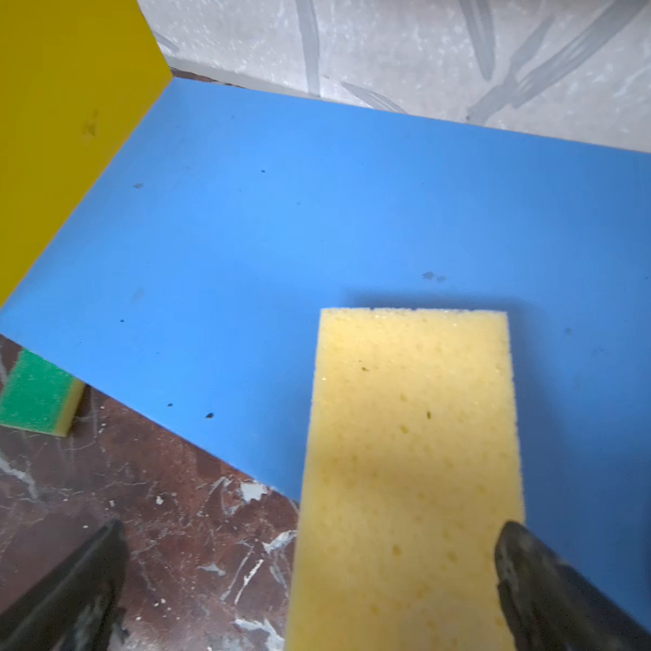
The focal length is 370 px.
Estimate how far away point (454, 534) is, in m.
0.11
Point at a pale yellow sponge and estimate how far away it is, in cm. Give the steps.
Pixel: (409, 451)
Endpoints: (303, 475), (522, 490)
Apparent size = √((522 − 303)² + (490 − 475)²) = 220 px
Physical size ≈ 6.8 cm
Depth = focal length × physical size ÷ apparent size = 370 × 6.8 ÷ 220 = 11.4 cm
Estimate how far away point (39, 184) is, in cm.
21.0
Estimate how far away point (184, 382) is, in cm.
17.2
